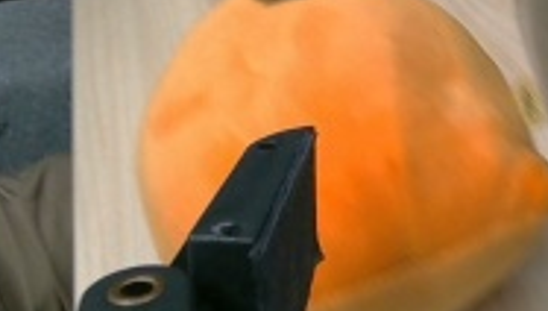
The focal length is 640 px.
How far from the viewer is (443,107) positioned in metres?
0.18

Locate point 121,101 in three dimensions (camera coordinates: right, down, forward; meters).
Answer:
(-0.078, -0.029, 0.357)

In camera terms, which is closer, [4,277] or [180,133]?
[180,133]

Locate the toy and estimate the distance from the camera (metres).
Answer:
(361, 115), 0.168 metres

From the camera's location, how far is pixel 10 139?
4.787 ft

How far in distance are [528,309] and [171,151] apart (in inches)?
5.42

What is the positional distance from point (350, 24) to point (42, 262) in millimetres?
295

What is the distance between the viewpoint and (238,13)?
0.713 feet

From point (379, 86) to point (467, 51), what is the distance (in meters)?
0.05

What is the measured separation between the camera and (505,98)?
19.6 centimetres

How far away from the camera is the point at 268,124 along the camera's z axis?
0.17 m

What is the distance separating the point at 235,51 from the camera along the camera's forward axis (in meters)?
0.20

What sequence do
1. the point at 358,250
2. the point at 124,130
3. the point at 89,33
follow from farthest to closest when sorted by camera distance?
1. the point at 89,33
2. the point at 124,130
3. the point at 358,250

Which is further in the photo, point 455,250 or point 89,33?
point 89,33

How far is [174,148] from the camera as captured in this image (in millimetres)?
191

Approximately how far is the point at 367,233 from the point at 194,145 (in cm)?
5.6

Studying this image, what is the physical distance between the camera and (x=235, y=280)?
0.242 feet

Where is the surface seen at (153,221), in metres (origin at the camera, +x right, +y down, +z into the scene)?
(-0.033, 0.019, 0.193)
